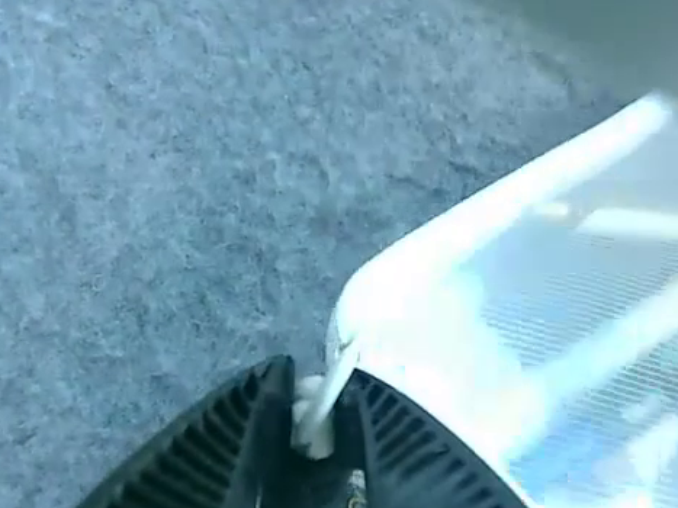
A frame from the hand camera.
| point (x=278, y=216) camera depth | 23.5 centimetres |
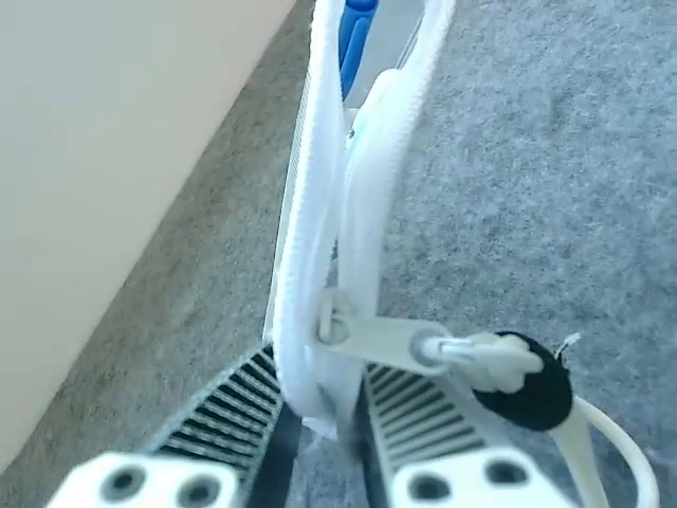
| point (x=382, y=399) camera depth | 10.1 centimetres |
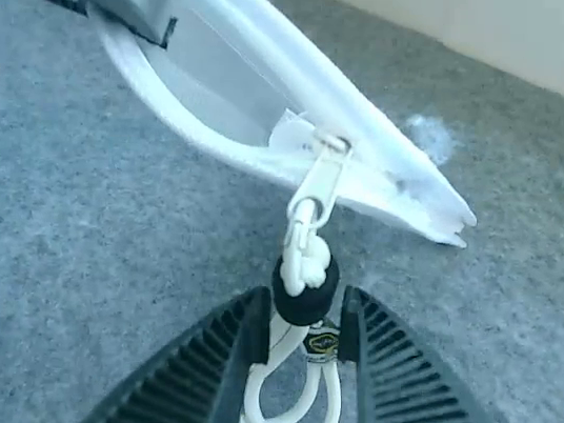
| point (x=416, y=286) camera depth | 26.3 centimetres |
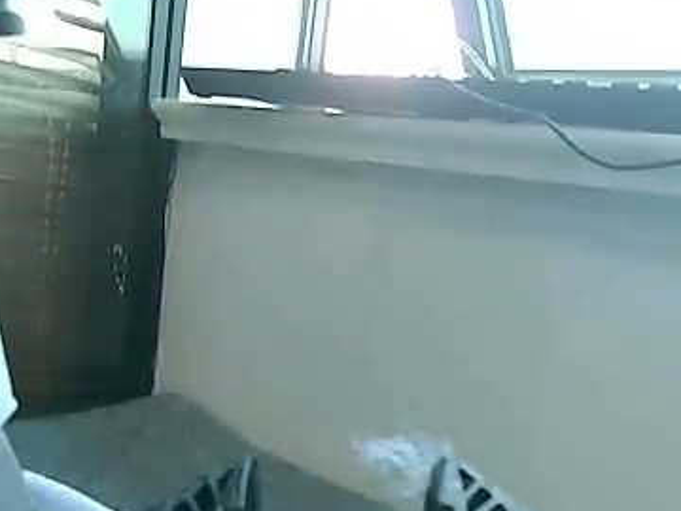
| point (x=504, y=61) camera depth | 72.5 centimetres |
